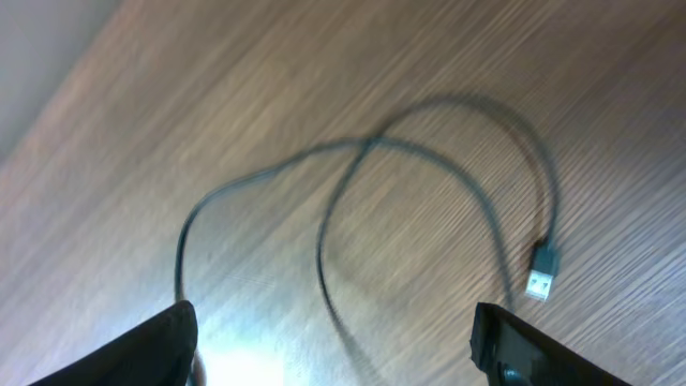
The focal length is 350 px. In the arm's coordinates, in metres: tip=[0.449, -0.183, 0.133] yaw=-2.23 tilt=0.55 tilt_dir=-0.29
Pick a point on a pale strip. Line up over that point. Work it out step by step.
Pale strip: at (39, 43)
Spot straight below the gripper: (387, 259)
Offset right in the image ≈ -0.299 m
Offset up in the image ≈ 0.179 m
Image right, in the arm's axes = (cos(yaw), sin(yaw)) = (cos(-2.23), sin(-2.23)) = (-0.612, -0.790)
Image up, in the arm's axes = (-sin(yaw), cos(yaw)) = (0.790, -0.612)
Move = offset right * image right + offset up * image up = -0.299 * (-0.612, -0.790) + 0.179 * (0.790, -0.612) = (0.324, 0.127) m
Target = tip + move = (0.449, -0.183) + (0.324, 0.127) = (0.773, -0.056) m
Length of the move = sqrt(0.324^2 + 0.127^2) = 0.348 m
Lined up before the move (within 0.02 m)? 0.348 >= 0.02, so no
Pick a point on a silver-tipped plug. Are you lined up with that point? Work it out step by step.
Silver-tipped plug: at (543, 272)
Spot straight below the gripper: (387, 259)
Offset right in the image ≈ 0.096 m
Offset up in the image ≈ -0.006 m
Image right, in the arm's axes = (cos(yaw), sin(yaw)) = (cos(-2.23), sin(-2.23)) = (-0.612, -0.790)
Image up, in the arm's axes = (-sin(yaw), cos(yaw)) = (0.790, -0.612)
Move = offset right * image right + offset up * image up = 0.096 * (-0.612, -0.790) + (-0.006) * (0.790, -0.612) = (-0.063, -0.072) m
Target = tip + move = (0.449, -0.183) + (-0.063, -0.072) = (0.386, -0.255) m
Length of the move = sqrt((-0.063)^2 + (-0.072)^2) = 0.096 m
Lined up (within 0.02 m)? 0.096 >= 0.02, so no
